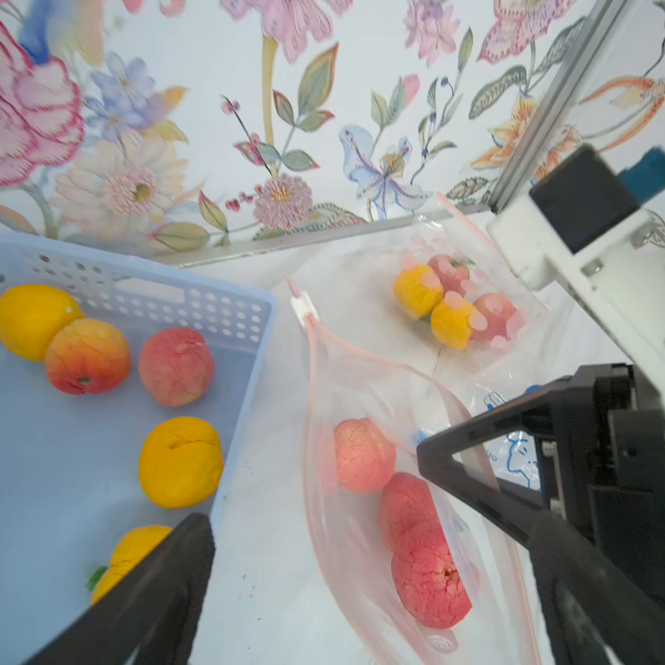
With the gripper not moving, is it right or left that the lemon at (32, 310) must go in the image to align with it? Right
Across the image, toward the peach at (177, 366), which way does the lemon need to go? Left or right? Right
